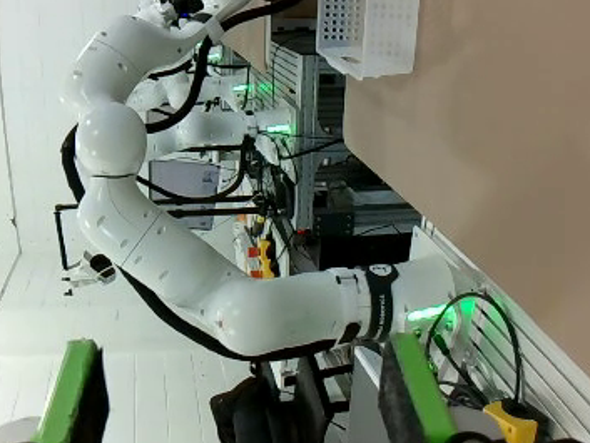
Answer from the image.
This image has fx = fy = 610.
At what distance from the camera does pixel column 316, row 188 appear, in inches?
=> It's about 86.4 in away.
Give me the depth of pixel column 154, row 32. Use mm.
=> Its depth is about 915 mm.
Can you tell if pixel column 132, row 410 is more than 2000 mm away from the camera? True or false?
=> true
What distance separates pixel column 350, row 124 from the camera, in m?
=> Maybe 1.028 m.
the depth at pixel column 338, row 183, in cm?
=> The depth is 229.2 cm.
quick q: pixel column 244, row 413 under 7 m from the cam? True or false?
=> true
